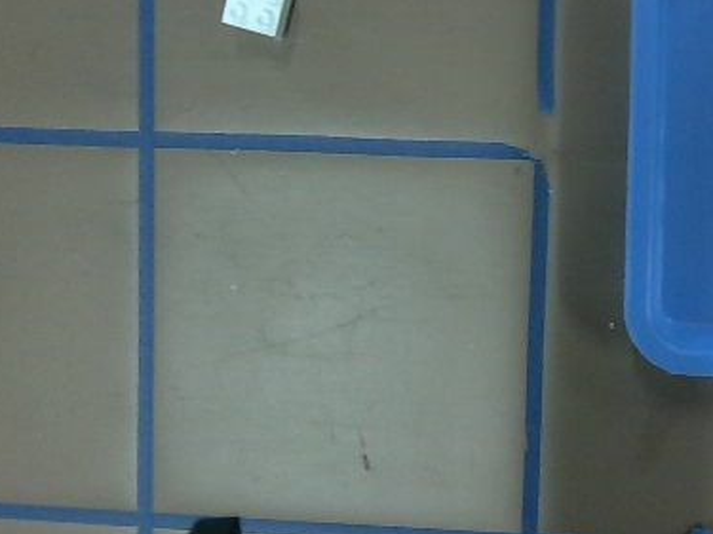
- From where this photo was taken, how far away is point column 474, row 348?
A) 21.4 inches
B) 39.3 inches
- A
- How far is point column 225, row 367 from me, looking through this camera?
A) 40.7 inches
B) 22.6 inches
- B
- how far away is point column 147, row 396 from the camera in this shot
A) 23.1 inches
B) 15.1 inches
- A
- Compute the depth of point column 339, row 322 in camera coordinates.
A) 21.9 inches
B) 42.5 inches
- A
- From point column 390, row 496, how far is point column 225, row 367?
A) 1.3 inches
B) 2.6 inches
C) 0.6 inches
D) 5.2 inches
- D
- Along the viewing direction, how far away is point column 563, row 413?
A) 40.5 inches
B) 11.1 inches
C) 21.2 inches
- C
